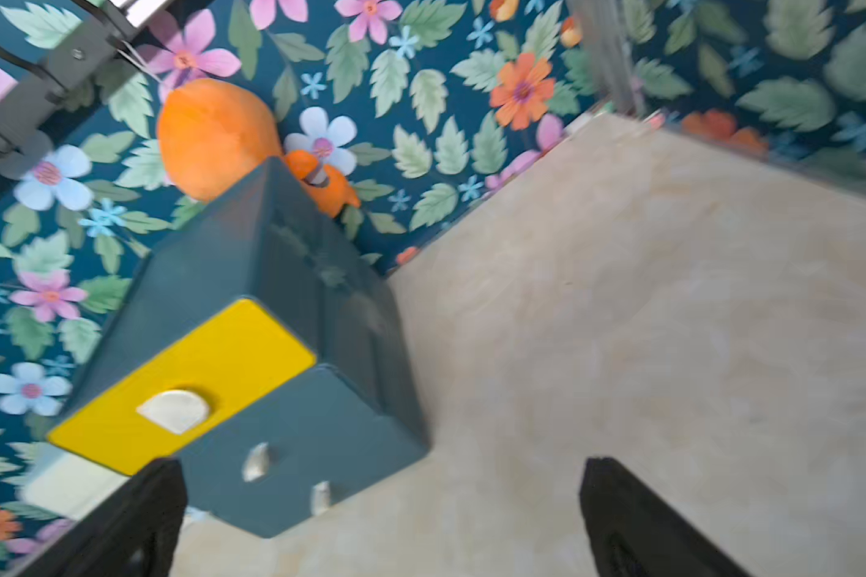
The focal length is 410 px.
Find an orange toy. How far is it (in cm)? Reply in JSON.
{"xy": [330, 192], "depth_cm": 51.7}
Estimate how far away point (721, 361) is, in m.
0.280
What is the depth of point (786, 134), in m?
0.383
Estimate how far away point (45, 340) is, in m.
0.542
